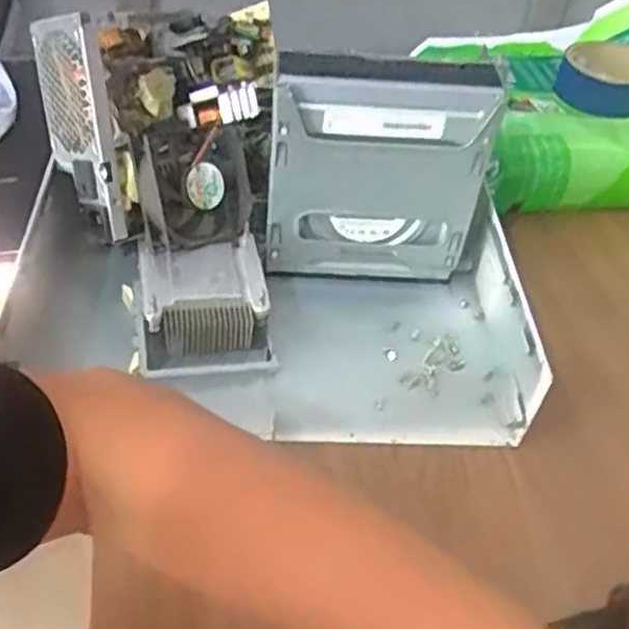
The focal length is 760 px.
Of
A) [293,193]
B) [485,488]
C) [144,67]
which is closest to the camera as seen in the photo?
[485,488]

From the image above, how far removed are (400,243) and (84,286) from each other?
0.243 m

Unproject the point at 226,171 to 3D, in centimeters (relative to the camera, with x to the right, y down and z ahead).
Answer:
(-6.4, -10.3, 54.5)

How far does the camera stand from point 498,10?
1432 mm

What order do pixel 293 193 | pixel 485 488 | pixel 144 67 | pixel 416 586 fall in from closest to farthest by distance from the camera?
pixel 416 586
pixel 485 488
pixel 293 193
pixel 144 67

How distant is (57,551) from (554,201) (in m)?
0.849

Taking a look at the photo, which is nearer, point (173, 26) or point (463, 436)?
point (463, 436)

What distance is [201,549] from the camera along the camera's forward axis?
0.277 metres

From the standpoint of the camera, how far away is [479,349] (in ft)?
1.785

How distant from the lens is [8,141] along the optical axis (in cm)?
110.0

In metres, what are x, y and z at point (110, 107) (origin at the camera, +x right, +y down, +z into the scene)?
(-0.150, -0.152, 0.551)

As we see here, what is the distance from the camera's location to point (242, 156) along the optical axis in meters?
0.560

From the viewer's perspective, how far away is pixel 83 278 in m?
0.572

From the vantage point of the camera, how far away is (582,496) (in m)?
0.462

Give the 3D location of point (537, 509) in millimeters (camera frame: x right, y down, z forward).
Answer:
(133, 117, 457)

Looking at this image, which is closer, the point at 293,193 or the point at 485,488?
the point at 485,488

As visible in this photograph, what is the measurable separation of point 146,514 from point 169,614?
130 millimetres

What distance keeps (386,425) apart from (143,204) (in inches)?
8.71

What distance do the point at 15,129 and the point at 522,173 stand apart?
801 millimetres

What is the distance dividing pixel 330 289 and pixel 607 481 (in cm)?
23.3

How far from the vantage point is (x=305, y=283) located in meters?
0.582

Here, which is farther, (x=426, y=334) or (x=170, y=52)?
(x=170, y=52)

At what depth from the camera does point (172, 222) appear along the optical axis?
52.2cm
